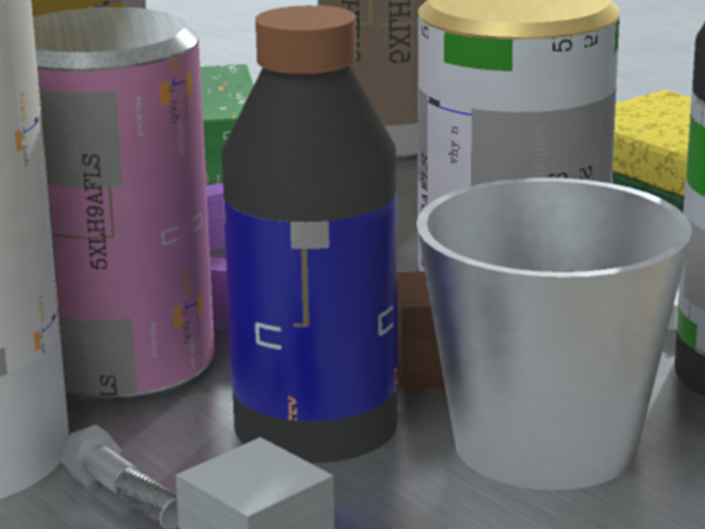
What is the depth value of the bottle at (311, 246)? 501 mm
From the bottle at (311, 246), how far is the bolt at (125, 480)? 89 mm
Estimate depth: the can at (126, 200). 539 mm
How far off is the point at (449, 132) from whoever took this picture? 617 mm
Between the cup at (551, 336) and the can at (126, 200), what's the distance? 146 mm
